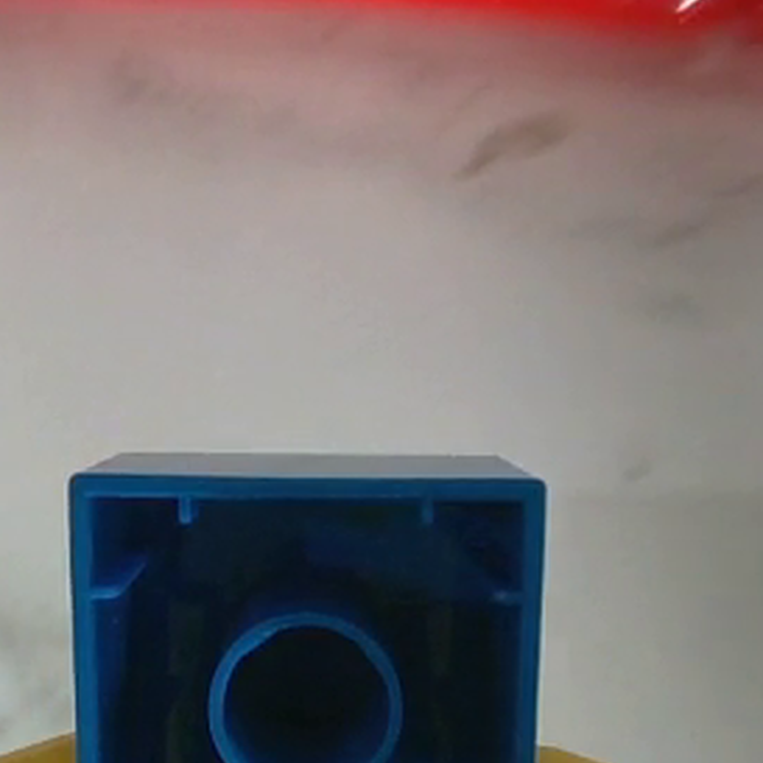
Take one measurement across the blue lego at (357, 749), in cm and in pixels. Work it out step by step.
True size ≈ 3.0 cm
Edge pixels: (79, 749), (532, 749)
Apparent size = 532 - 79 = 453 px
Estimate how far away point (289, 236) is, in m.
0.163
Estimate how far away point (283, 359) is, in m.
0.160
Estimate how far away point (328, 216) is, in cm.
16.2
